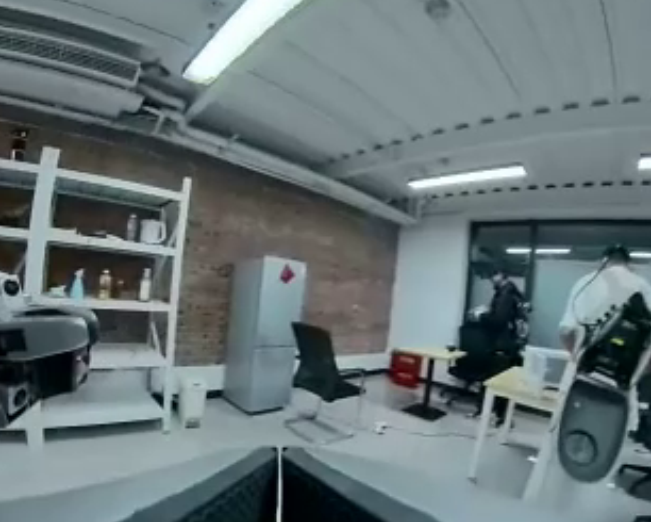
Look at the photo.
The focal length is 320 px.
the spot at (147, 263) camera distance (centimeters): 281.3
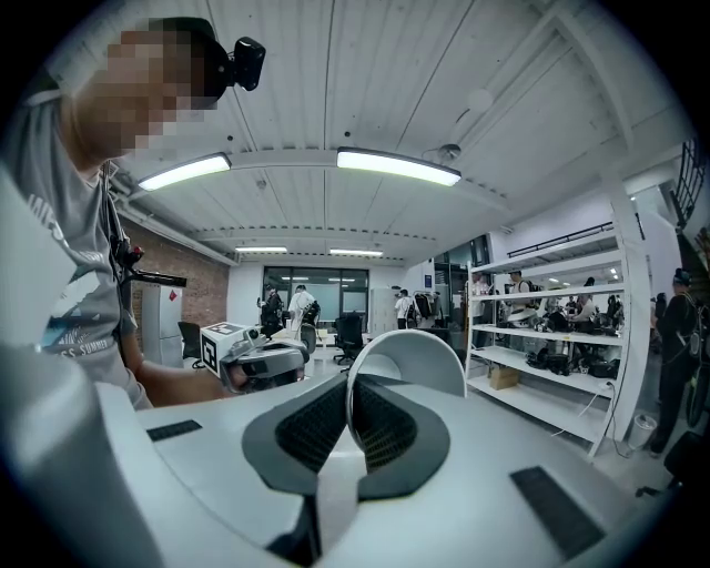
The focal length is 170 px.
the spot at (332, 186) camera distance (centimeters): 223.2
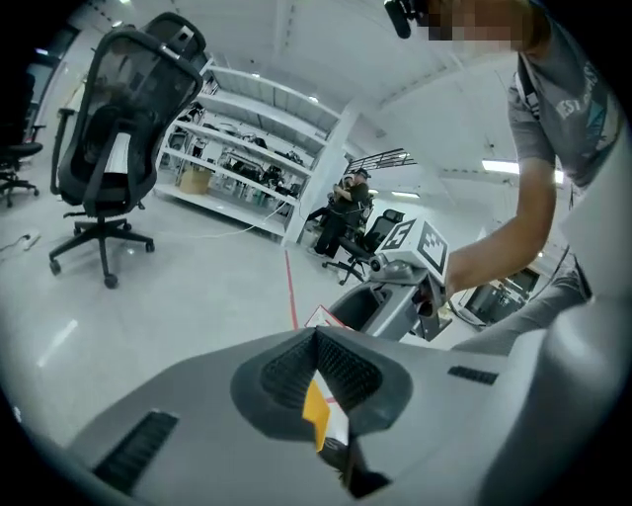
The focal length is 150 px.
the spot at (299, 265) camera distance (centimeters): 183.4
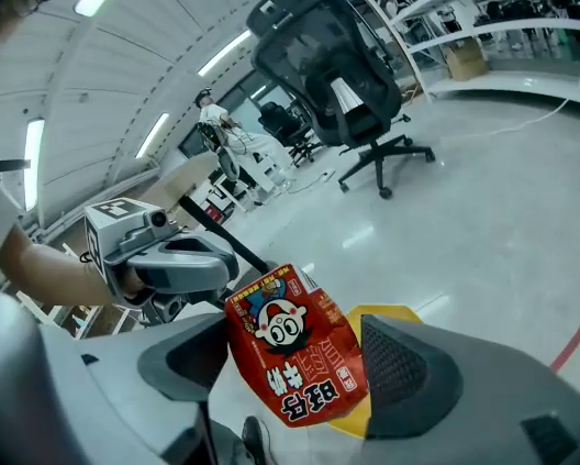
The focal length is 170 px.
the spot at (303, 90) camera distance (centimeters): 73.0
